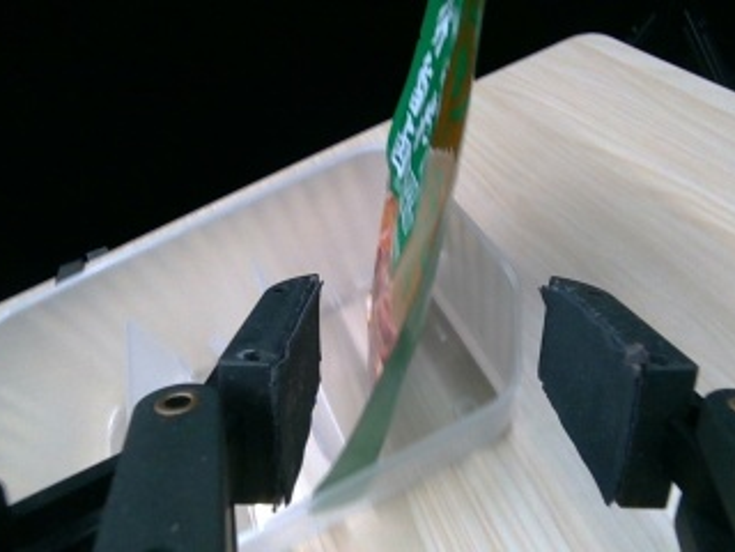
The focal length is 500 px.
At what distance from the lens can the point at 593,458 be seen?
8.1 cm

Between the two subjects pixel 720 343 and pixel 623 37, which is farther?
pixel 623 37

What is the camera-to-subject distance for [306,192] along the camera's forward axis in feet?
0.888

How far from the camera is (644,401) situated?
0.070 meters

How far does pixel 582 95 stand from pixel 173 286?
344mm

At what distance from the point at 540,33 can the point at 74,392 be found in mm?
1130

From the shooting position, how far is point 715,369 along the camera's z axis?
0.766ft

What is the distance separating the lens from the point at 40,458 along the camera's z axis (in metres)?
0.249

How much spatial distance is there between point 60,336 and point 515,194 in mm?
292

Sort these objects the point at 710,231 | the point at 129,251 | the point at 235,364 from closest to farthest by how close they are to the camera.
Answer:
the point at 235,364 < the point at 129,251 < the point at 710,231

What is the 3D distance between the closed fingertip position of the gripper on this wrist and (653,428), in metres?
0.053

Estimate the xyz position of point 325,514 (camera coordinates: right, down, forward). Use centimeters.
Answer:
(-1.8, 10.3, 21.6)

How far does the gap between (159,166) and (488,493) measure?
0.789 meters

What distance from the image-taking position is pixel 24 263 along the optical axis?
866 millimetres

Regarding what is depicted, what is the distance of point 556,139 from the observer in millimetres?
374

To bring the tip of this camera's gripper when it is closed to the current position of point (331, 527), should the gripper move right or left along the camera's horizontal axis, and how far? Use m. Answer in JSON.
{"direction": "left", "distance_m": 0.029}

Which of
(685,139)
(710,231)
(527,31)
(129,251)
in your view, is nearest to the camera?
(129,251)

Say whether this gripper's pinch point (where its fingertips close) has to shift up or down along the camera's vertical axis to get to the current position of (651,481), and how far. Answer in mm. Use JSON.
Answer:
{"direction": "down", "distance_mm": 24}

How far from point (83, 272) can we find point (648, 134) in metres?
0.372

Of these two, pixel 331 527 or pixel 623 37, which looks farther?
pixel 623 37

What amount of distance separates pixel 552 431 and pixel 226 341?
19.4cm

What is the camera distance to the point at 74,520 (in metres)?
0.065

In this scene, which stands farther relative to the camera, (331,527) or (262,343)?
(331,527)

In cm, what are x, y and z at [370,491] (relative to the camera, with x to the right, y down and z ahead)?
(0.2, 9.4, 21.9)

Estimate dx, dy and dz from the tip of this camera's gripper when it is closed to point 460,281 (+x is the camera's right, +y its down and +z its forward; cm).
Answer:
(3.6, -0.4, 14.6)

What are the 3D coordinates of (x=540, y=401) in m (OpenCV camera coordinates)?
(0.087, 0.063, 0.247)

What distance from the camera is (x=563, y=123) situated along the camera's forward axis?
384mm
